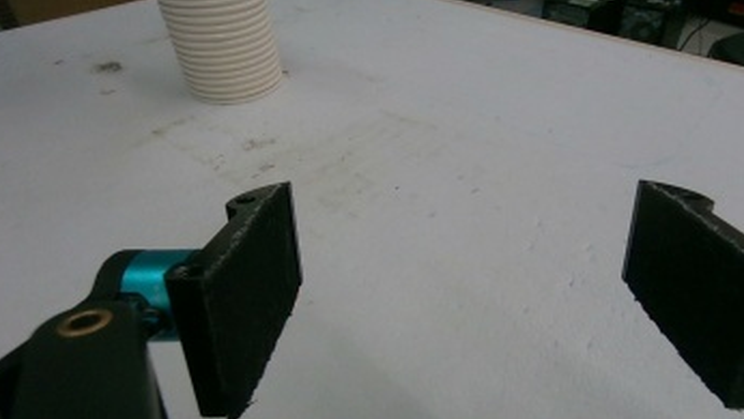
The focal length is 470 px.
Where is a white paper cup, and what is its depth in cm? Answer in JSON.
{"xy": [211, 7], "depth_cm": 30.6}
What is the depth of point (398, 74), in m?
0.39
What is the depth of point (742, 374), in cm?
7.5
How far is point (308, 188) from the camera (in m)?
0.27
